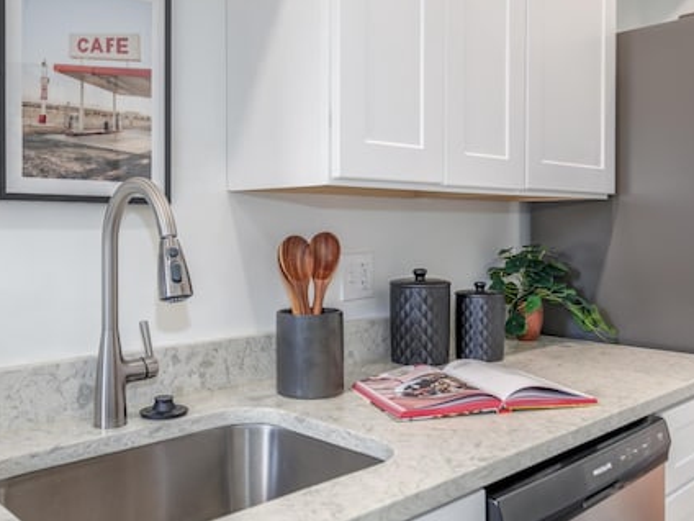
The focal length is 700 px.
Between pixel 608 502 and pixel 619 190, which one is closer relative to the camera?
pixel 608 502

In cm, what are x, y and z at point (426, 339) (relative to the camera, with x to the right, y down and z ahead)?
(19, 19, 168)

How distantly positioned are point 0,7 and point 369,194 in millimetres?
888

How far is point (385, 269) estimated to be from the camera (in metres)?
1.84

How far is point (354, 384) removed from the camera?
4.88ft

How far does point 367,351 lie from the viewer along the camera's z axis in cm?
176

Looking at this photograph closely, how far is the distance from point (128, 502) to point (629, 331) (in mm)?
1443

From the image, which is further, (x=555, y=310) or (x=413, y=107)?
(x=555, y=310)

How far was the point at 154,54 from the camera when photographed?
1351 millimetres

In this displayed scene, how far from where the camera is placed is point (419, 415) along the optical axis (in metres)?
1.25

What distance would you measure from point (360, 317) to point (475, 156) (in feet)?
1.63

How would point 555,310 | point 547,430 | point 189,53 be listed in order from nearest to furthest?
point 547,430, point 189,53, point 555,310

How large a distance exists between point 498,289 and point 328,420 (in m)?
0.94

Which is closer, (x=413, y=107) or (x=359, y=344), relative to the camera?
(x=413, y=107)

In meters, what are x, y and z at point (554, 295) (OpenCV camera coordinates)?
(0.58, 0.10, 2.01)

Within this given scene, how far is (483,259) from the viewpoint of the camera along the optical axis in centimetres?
217

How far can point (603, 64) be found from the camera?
1900 mm

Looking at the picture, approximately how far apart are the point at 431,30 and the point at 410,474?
0.88 metres

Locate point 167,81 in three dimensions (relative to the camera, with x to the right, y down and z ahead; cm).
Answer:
(-35, -35, 136)

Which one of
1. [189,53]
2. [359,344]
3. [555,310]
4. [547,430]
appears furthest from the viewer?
[555,310]

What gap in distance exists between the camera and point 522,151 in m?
1.67

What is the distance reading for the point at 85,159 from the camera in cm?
126

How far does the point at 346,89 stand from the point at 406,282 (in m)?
0.59
